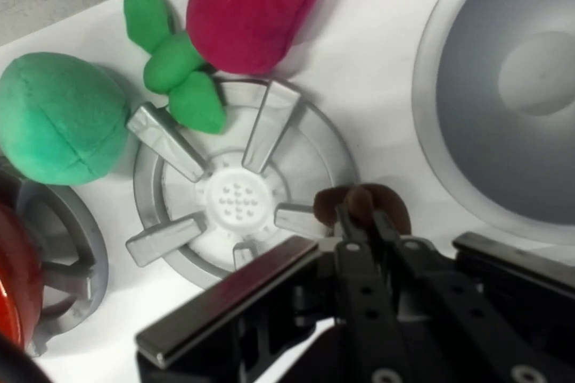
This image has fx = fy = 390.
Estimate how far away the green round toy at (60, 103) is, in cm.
18.9
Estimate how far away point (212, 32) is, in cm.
17.0
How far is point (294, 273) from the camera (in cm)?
11.1
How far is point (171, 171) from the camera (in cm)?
23.3
